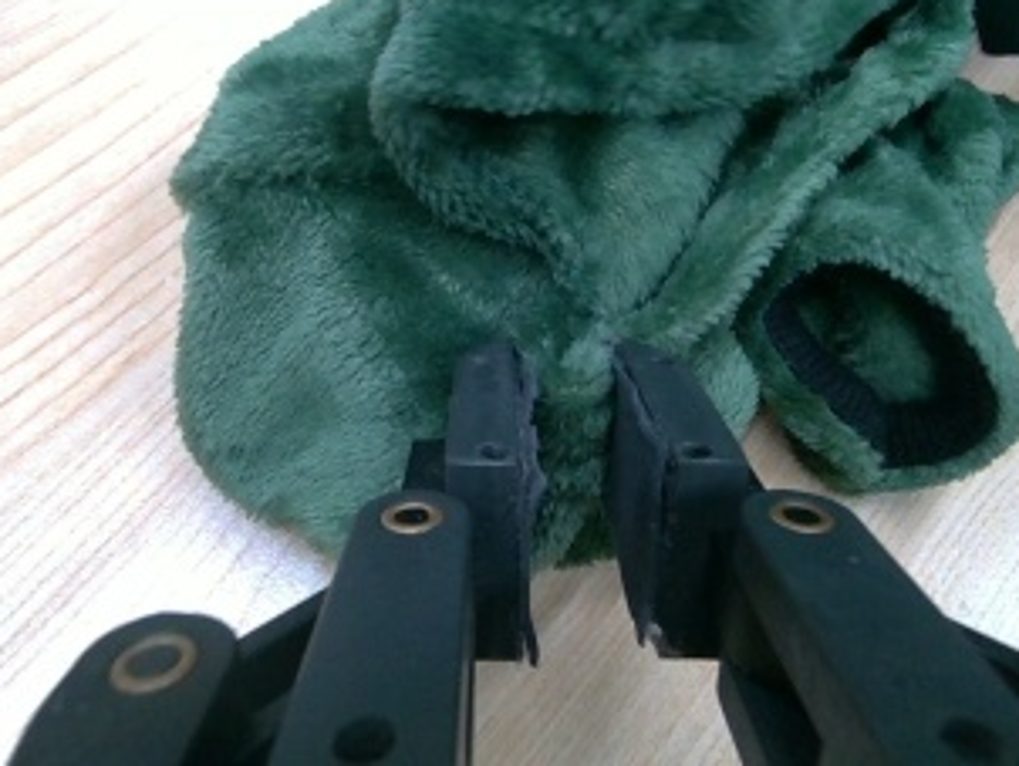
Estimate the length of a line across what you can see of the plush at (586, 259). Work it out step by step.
Actual size ≈ 12.6 cm
Opposite edges: (187, 259), (983, 259)
Apparent size = 983 - 187 = 796 px
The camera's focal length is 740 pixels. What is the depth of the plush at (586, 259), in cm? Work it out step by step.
Distance = focal length · actual size / apparent size = 740 · 12.6 / 796 = 11.7 cm
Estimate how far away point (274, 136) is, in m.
0.112
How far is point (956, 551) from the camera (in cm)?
14.3
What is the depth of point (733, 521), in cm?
7.2
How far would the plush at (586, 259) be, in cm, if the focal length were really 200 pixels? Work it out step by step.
Distance = focal length · actual size / apparent size = 200 · 12.6 / 796 = 3.2 cm
